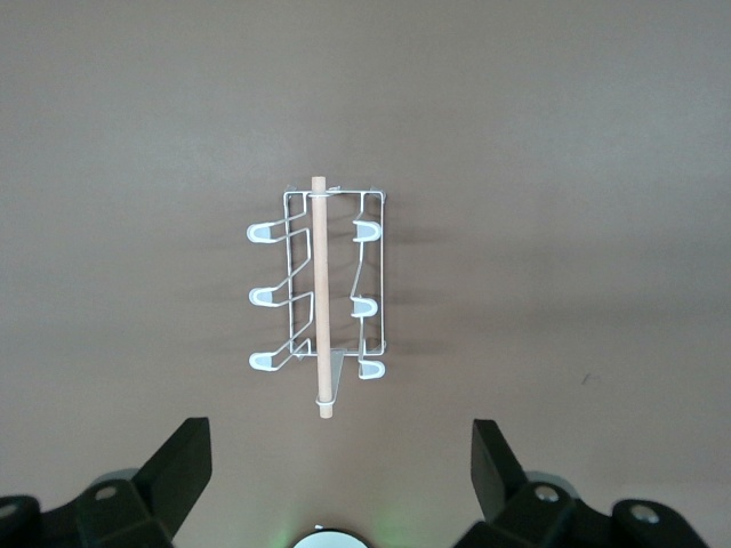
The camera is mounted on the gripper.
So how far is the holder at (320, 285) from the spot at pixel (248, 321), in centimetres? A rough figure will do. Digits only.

24

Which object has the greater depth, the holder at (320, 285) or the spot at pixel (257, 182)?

spot at pixel (257, 182)

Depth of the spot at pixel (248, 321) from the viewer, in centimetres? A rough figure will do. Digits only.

63

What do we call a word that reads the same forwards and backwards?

A word that reads the same in both directions is called a palindrome.

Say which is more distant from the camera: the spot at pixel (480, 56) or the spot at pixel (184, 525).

spot at pixel (184, 525)

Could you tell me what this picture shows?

A white wire rack with several looped, white-tipped prongs and a pale wooden rod sits against a plain greyish-beige surface, with black gripper parts along the bottom edge.

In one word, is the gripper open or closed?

Open

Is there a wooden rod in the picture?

Yes, a pale one.

